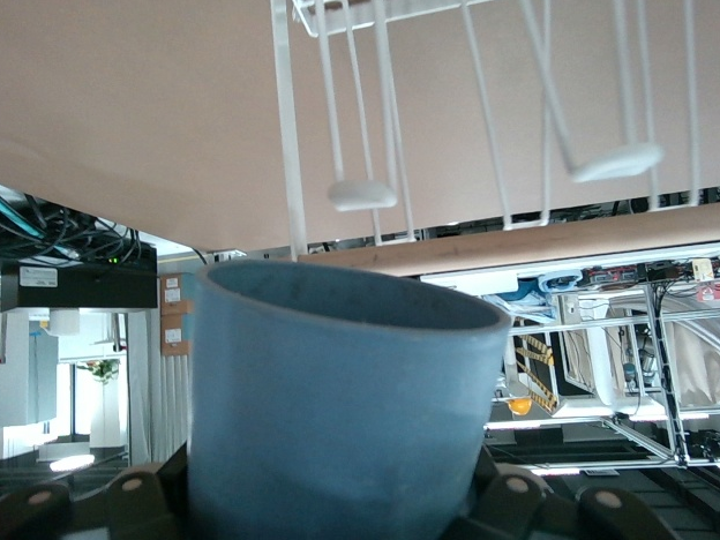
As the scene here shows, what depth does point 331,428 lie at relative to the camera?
0.282 ft

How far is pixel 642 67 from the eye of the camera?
358mm

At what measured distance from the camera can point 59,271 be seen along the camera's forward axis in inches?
28.61

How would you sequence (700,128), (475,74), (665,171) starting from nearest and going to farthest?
(475,74) → (700,128) → (665,171)

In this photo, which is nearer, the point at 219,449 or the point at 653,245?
the point at 219,449

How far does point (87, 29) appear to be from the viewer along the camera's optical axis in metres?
0.28

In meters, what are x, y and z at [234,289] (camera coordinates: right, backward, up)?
(-0.035, -0.125, -0.005)

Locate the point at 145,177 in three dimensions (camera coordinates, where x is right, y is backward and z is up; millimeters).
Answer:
(-244, -512, 106)

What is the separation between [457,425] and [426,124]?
394mm

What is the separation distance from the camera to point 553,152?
1.778 ft

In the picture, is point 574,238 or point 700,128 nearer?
point 574,238

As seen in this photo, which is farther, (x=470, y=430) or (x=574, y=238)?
(x=574, y=238)

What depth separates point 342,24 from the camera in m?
0.29

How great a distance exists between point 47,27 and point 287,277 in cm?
25.8

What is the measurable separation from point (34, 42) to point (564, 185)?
0.64 m

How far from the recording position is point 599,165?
0.423 feet

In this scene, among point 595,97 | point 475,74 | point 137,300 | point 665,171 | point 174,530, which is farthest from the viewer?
point 137,300

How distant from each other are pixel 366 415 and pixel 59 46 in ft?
1.08

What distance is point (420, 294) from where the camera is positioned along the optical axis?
0.15 meters

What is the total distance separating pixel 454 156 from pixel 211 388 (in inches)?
19.05

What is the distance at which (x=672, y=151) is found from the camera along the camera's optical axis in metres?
0.58

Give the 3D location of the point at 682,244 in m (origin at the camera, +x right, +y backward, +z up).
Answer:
(0.117, -0.159, 0.009)

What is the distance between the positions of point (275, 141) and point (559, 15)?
27.1cm
